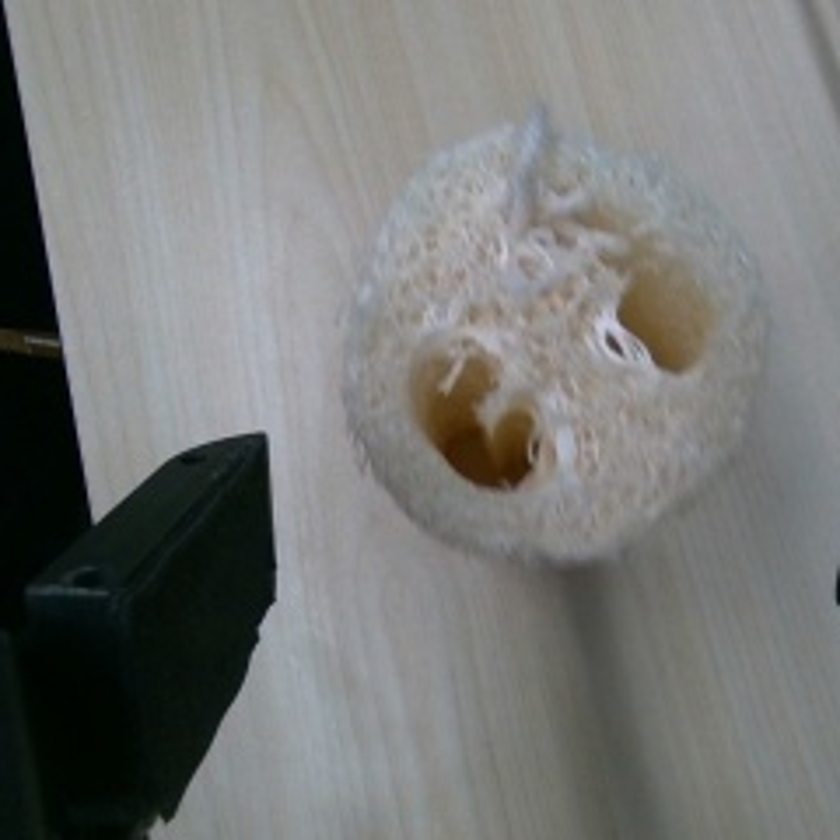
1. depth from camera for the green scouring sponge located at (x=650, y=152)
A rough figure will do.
Not in view
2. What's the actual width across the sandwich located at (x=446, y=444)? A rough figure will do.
Can't see any sandwich
3. Where in the image can you see a sponge?
(x=554, y=397)
